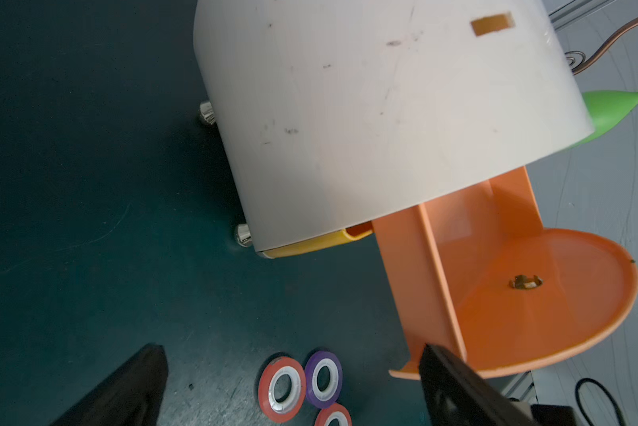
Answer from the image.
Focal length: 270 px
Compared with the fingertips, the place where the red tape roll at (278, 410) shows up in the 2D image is lower.
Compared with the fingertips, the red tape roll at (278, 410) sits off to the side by 0.6 inches left.
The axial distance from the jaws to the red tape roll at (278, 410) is 3.5 inches.
